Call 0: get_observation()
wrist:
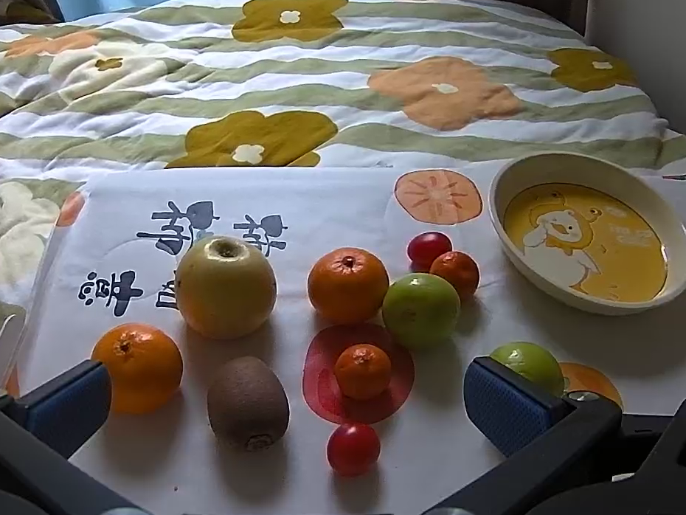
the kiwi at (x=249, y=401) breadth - 0.050 meters
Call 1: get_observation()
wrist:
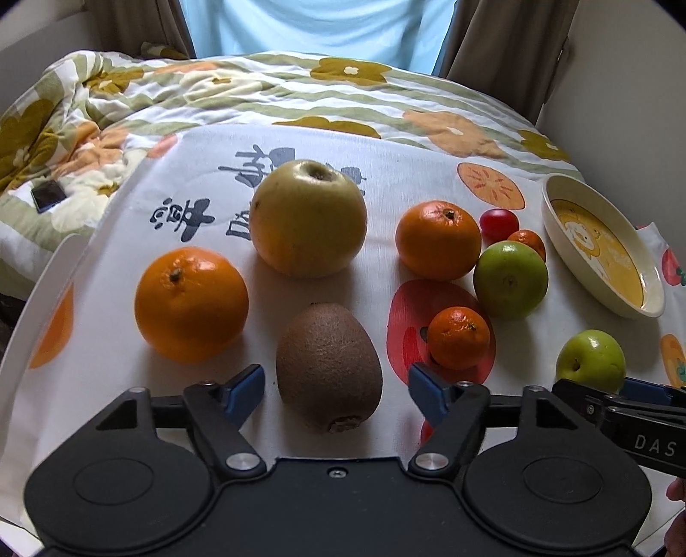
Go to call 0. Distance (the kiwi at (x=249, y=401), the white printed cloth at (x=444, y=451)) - 0.129 meters
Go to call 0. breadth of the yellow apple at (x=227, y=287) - 0.072 meters
